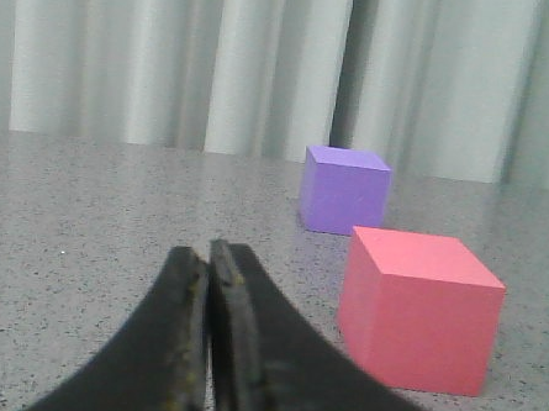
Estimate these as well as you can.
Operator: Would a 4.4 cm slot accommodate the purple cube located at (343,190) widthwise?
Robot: No
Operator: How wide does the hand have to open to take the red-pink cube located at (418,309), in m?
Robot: Around 0.082 m
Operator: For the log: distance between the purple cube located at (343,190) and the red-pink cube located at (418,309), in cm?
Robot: Around 20.3 cm
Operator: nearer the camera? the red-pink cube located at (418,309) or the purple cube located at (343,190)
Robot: The red-pink cube
